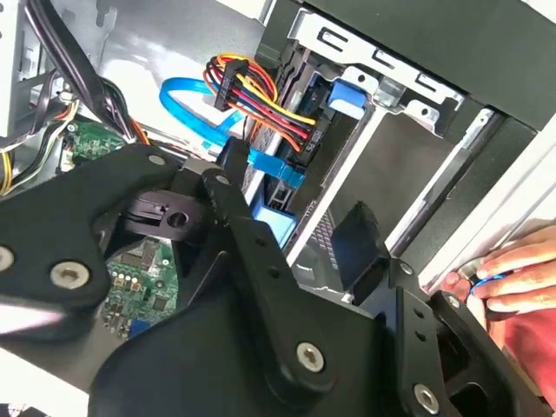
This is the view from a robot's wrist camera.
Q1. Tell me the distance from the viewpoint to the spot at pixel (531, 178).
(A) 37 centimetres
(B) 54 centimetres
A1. A

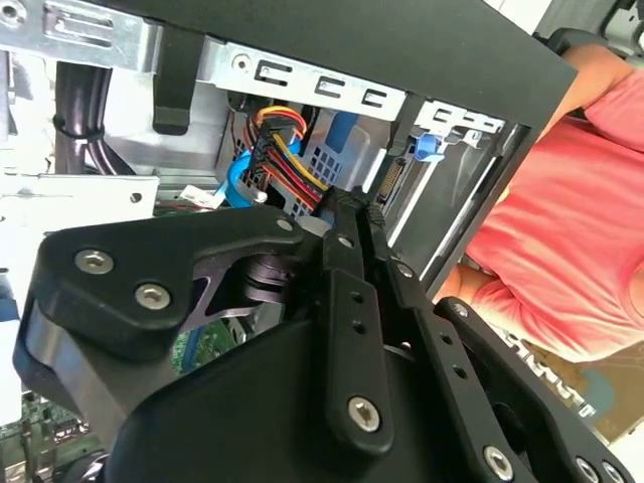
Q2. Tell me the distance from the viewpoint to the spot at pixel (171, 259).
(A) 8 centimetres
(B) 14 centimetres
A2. A

